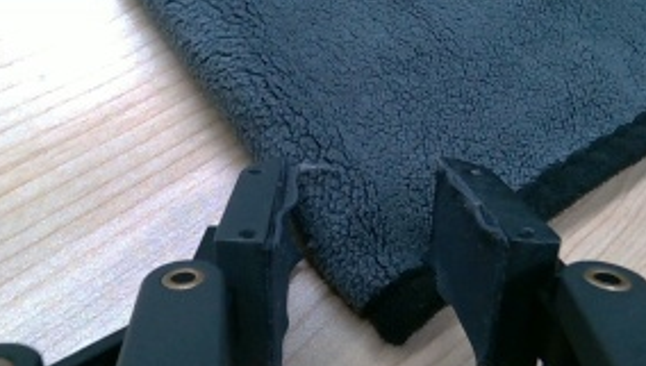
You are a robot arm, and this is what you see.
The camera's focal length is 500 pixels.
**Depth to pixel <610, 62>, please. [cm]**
15.5cm

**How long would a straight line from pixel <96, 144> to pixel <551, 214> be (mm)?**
109mm

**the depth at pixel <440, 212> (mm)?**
94mm

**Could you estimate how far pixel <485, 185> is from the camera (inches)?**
3.3in

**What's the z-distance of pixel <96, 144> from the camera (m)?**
0.118m

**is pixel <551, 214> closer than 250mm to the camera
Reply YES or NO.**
YES

